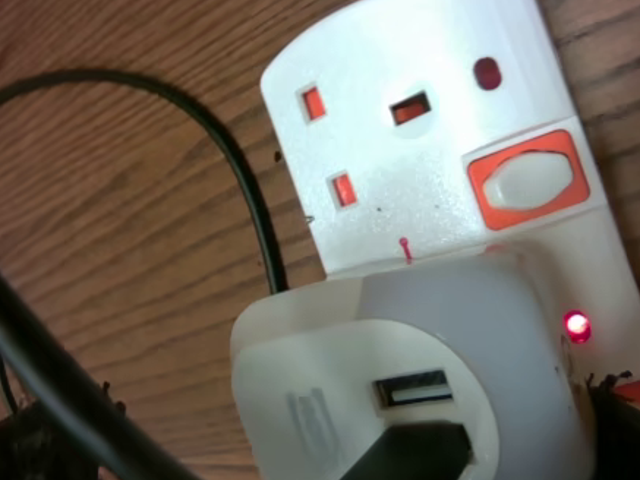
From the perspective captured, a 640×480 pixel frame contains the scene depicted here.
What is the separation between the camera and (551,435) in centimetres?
7.0

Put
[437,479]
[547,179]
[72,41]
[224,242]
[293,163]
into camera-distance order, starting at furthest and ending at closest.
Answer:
[72,41] > [224,242] > [293,163] > [547,179] > [437,479]

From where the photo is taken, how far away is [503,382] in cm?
7.0

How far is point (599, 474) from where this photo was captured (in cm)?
8.2

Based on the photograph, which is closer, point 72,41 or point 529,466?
point 529,466

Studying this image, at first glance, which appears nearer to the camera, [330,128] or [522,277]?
[522,277]

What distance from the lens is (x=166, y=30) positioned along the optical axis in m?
0.166

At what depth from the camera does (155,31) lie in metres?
0.169

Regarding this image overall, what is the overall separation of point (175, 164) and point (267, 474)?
11.6 centimetres

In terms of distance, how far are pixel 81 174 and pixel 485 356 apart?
187 mm

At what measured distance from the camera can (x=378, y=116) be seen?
107 millimetres

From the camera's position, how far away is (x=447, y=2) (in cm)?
9.6

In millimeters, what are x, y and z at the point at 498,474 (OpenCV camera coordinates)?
(27, 36, 72)

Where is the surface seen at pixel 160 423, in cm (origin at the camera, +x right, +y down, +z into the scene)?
(-6.8, 7.9, 20.6)

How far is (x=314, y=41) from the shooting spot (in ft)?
0.363

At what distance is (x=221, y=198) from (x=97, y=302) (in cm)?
8.9

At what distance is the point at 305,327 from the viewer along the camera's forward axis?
3.43 inches

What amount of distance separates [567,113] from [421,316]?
0.177 feet

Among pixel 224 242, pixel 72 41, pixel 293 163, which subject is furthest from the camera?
pixel 72 41

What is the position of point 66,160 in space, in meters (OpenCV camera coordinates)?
(-0.107, -0.034, 0.205)

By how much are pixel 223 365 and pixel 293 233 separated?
0.063m

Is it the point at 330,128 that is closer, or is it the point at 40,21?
the point at 330,128
